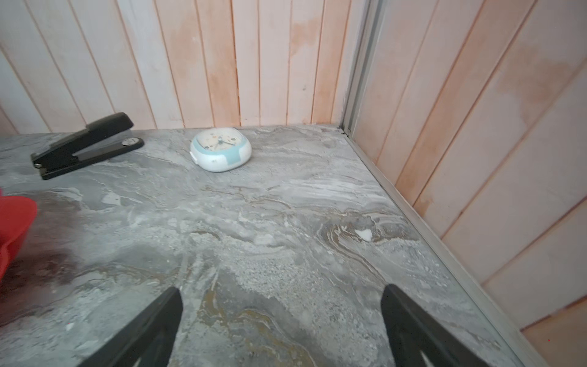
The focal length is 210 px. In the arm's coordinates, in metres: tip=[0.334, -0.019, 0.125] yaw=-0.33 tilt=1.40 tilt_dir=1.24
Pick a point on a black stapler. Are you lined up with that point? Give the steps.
Black stapler: at (86, 142)
Where the gripper would land if lowered vertically: below the image
Error right in the image ≈ -0.325 m
Error up in the image ≈ 0.272 m
Image right, in the arm's axes = (cos(yaw), sin(yaw)) = (cos(-0.33), sin(-0.33)) = (0.946, -0.324)
Image up, in the arm's axes = (-sin(yaw), cos(yaw)) = (0.324, 0.946)
Move = error right * image right + error up * image up = -0.325 * (0.946, -0.324) + 0.272 * (0.324, 0.946) = (-0.219, 0.363) m
Target = tip + move = (0.334, -0.019) + (-0.219, 0.363) = (0.115, 0.344) m
Distance to move = sqrt((-0.219)^2 + 0.363^2) = 0.424 m
Lined up (within 0.02 m)? 0.424 >= 0.02, so no
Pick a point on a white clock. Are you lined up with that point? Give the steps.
White clock: at (220, 150)
Where the gripper would land if lowered vertically: below the image
Error right in the image ≈ -0.093 m
Error up in the image ≈ 0.254 m
Image right, in the arm's axes = (cos(yaw), sin(yaw)) = (cos(-0.33), sin(-0.33)) = (0.946, -0.324)
Image up, in the arm's axes = (-sin(yaw), cos(yaw)) = (0.324, 0.946)
Move = error right * image right + error up * image up = -0.093 * (0.946, -0.324) + 0.254 * (0.324, 0.946) = (-0.006, 0.270) m
Target = tip + move = (0.334, -0.019) + (-0.006, 0.270) = (0.328, 0.251) m
Distance to move = sqrt((-0.006)^2 + 0.270^2) = 0.270 m
Lined up (within 0.02 m)? 0.270 >= 0.02, so no
